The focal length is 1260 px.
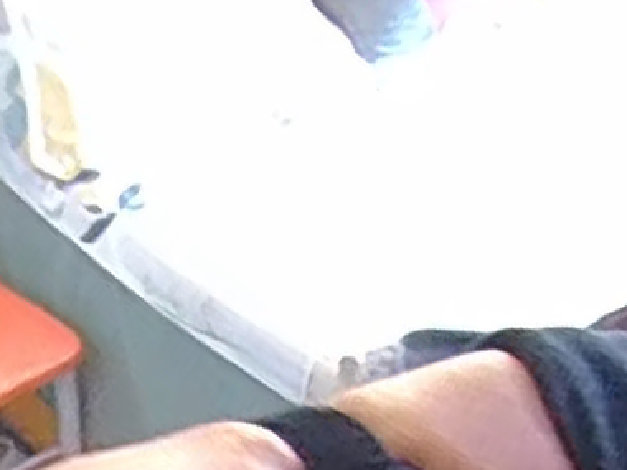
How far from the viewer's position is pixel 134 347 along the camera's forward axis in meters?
1.640

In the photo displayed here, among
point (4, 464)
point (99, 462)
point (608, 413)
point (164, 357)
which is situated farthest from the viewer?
point (4, 464)

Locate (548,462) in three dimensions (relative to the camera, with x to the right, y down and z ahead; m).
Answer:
(0.053, 0.051, 0.295)

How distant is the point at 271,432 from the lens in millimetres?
277

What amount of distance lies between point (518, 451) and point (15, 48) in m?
1.534

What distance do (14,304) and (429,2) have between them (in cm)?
84.8

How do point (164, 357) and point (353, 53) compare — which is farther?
point (353, 53)

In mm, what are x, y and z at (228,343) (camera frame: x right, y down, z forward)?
(-101, 130, 1508)

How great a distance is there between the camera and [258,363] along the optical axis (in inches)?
58.39

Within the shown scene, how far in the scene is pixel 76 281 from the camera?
1686 millimetres

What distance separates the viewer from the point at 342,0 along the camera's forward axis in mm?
2034

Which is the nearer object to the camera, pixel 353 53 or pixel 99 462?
pixel 99 462

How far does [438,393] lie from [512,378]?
0.020 meters

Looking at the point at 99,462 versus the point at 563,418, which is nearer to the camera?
the point at 99,462

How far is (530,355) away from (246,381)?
1.205 meters

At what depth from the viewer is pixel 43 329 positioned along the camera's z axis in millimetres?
1666

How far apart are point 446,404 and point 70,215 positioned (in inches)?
55.42

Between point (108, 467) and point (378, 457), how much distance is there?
62 mm

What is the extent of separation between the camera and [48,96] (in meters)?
1.709

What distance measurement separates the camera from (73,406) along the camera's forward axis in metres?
1.704

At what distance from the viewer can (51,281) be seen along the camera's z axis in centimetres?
172.0

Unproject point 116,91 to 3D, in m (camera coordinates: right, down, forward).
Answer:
(-0.277, -0.202, 1.760)

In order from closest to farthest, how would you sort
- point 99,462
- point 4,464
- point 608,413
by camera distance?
point 99,462, point 608,413, point 4,464
